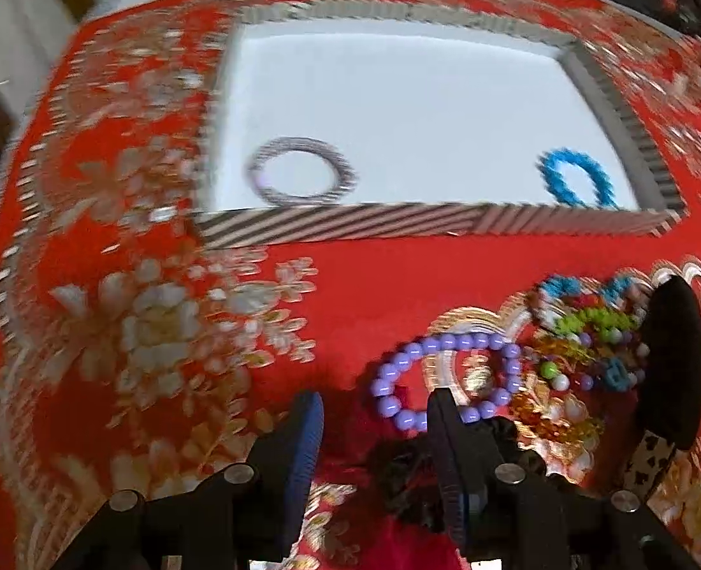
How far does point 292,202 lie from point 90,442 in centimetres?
17.9

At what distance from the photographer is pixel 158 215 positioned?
221 mm

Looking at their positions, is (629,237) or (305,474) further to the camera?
(629,237)

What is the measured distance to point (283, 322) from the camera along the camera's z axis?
198 millimetres

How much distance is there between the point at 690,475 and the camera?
0.16 m

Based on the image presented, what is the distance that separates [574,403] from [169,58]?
16.41 inches

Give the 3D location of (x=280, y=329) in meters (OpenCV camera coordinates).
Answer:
(-0.036, 0.023, 0.197)

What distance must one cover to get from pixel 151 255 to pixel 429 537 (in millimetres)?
205

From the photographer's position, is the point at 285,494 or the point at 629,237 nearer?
the point at 285,494

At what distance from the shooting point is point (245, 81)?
270 mm

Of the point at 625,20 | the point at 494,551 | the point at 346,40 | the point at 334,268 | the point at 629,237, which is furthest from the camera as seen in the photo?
the point at 625,20

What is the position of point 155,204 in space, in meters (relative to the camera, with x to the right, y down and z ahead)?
(-0.125, -0.052, 0.224)

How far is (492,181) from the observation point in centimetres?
24.2

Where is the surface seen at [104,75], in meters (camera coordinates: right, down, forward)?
(-0.240, -0.203, 0.284)

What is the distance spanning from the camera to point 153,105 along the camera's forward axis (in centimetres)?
26.3

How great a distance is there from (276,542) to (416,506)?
89 mm

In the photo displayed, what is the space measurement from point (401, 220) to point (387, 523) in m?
0.15

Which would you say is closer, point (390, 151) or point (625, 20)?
point (390, 151)

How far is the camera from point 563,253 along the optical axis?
0.23 metres

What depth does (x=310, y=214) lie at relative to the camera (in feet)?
0.62

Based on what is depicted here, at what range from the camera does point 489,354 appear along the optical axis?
0.20m

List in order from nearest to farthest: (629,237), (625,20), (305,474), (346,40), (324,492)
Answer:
1. (305,474)
2. (324,492)
3. (629,237)
4. (346,40)
5. (625,20)

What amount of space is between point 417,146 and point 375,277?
0.10 metres
